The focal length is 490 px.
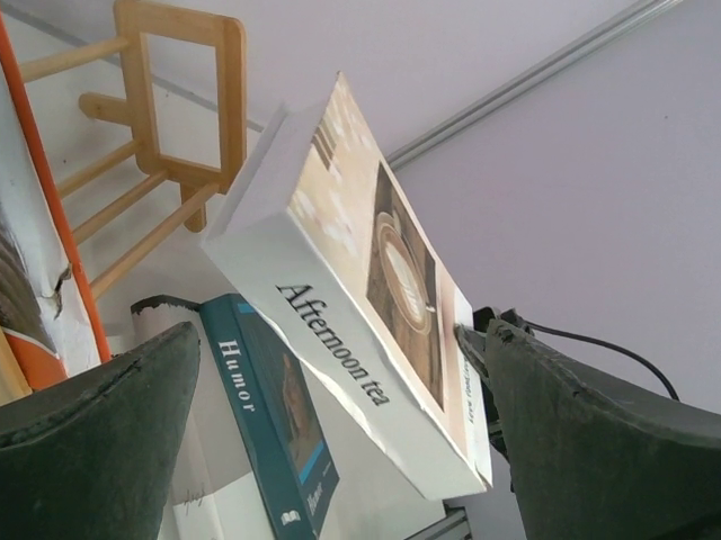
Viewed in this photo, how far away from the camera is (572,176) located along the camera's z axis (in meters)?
0.880

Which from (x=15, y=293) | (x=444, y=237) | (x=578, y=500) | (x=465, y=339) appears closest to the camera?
(x=578, y=500)

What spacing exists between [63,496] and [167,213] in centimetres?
60.7

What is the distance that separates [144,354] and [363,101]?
86.2 centimetres

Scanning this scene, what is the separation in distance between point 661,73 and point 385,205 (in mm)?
771

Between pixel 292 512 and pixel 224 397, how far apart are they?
13.8 cm

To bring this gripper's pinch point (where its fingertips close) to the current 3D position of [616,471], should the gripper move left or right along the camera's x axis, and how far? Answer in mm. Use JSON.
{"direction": "right", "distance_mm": 47}

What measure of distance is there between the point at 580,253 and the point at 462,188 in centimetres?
27.2

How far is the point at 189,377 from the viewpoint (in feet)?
0.453

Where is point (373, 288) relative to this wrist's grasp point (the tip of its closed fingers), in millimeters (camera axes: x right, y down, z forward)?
(12, -10, 75)

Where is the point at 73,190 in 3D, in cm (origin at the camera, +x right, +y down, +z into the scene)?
(-30.7, -8.5, 50.6)

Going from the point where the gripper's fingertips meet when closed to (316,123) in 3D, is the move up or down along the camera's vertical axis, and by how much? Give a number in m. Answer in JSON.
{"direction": "up", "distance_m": 0.089}

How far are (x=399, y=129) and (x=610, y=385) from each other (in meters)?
0.977

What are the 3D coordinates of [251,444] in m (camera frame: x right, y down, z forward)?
(-0.114, 0.183, 0.501)

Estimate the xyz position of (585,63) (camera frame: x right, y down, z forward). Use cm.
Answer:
(41.1, -37.9, 89.3)

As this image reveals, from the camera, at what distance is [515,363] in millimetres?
122

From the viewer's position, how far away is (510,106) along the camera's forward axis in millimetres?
967

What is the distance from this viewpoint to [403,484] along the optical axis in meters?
0.806

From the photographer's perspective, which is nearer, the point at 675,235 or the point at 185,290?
the point at 185,290

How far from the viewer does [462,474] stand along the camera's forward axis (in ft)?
0.908

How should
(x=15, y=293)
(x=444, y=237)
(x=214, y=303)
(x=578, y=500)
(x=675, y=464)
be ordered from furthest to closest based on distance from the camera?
(x=444, y=237), (x=214, y=303), (x=15, y=293), (x=578, y=500), (x=675, y=464)

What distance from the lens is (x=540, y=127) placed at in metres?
0.927

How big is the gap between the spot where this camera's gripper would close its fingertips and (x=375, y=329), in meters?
0.065

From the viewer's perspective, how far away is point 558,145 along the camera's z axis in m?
0.903

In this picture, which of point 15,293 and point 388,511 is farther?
point 388,511

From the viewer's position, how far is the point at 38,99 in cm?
54.7
